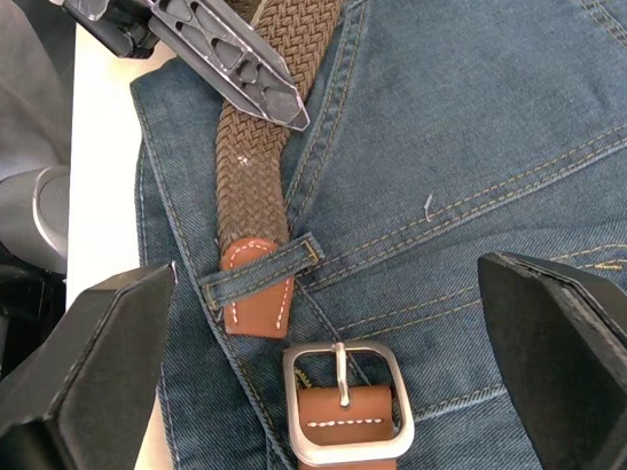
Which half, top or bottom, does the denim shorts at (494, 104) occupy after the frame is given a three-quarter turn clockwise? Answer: top
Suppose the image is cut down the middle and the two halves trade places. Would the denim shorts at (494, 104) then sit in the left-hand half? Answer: yes
